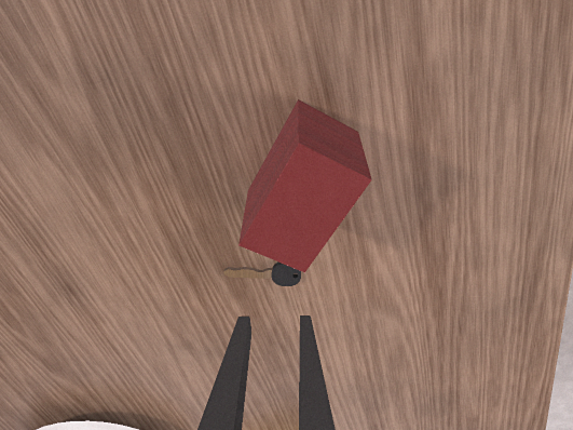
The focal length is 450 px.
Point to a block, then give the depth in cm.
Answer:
[303,188], 20.6 cm

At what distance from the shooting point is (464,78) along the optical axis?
0.232m

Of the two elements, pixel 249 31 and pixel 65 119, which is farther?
pixel 65 119

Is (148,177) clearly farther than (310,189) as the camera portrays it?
Yes

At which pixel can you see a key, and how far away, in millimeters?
(274, 273), 304 millimeters

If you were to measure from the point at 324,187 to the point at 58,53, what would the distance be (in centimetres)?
14.9

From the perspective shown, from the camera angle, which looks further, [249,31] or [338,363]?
[338,363]

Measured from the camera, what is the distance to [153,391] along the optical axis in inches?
15.14

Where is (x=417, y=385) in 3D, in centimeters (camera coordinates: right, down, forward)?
(11.3, 14.7, 37.7)

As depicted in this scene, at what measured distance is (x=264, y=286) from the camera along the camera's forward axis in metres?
0.316

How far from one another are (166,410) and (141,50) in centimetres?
30.9

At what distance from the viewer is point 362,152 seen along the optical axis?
0.739ft

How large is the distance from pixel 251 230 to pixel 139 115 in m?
0.092

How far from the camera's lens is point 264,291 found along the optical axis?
0.318 m

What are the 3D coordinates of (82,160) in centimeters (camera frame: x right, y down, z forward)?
(-11.7, -3.1, 26.3)

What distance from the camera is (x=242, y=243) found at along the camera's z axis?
0.225 m

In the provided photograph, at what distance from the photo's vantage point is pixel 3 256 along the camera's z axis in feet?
0.997

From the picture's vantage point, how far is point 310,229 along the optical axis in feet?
0.719

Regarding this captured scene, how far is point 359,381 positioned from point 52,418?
0.913ft
